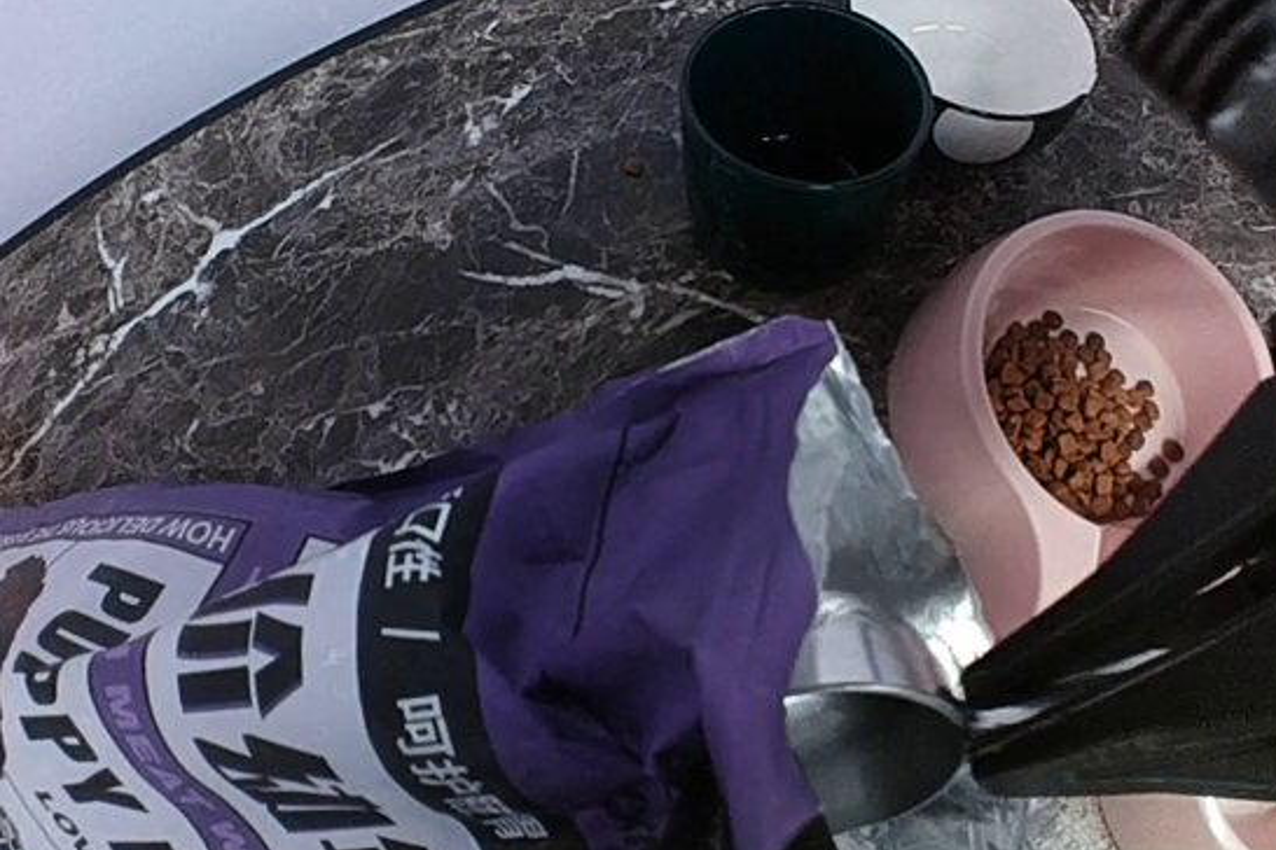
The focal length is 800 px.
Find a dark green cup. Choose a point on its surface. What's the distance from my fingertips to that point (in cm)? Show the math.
Where the fingertips would meet: pixel (748, 780), depth ≈ 9.2 cm
Dark green cup: pixel (807, 106), depth ≈ 32.0 cm
Ahead = object depth − fingertip depth = 32.0 − 9.2 = 22.8 cm
Right of the fingertips ≈ 3.0 cm
Down from the fingertips ≈ -15.7 cm
Straight-line distance = √(ahead² + right² + down²) = √(22.8² + 3.0² + (-15.7)²) = 27.8 cm
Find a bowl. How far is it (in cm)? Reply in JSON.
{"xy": [1006, 47], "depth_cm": 34.8}
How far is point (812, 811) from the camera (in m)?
0.072
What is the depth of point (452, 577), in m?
0.107
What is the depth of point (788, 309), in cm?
32.6
